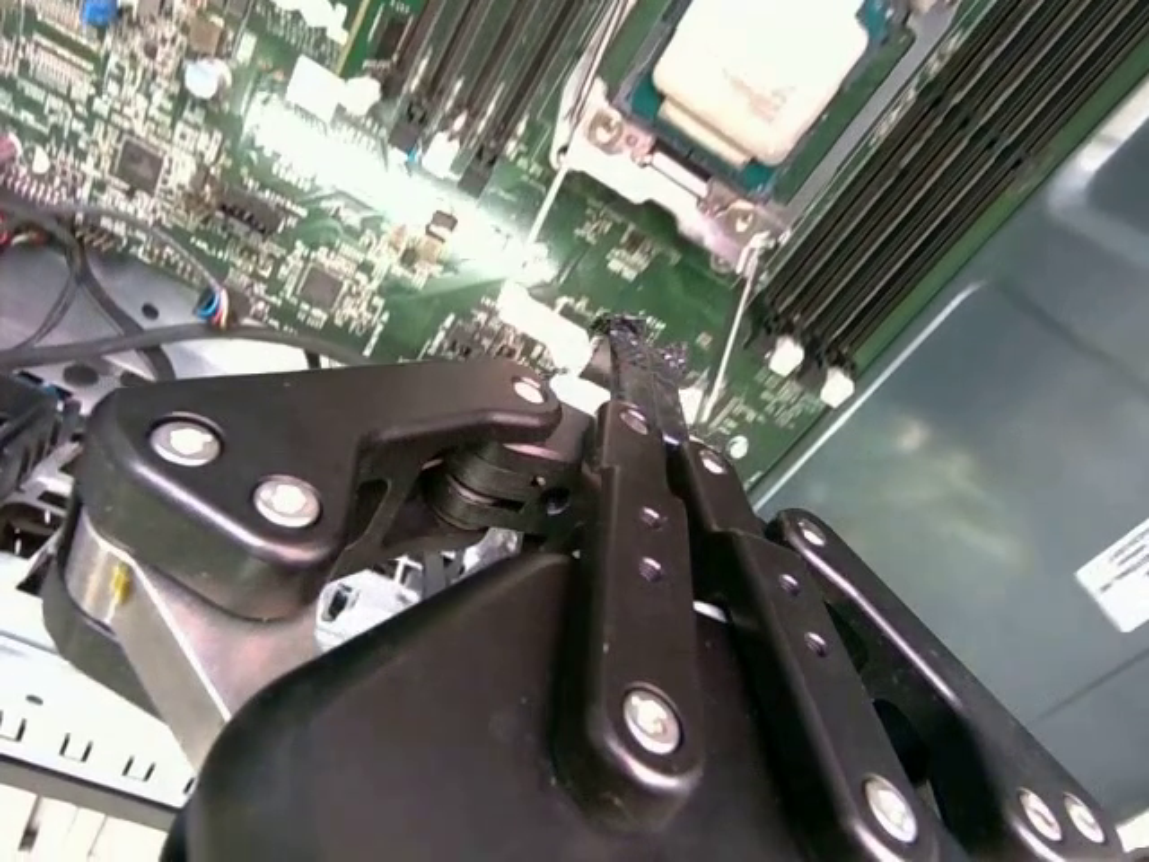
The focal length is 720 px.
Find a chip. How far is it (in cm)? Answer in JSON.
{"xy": [137, 162], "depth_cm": 20.1}
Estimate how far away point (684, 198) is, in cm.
19.8
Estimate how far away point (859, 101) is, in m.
0.189
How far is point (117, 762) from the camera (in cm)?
21.7
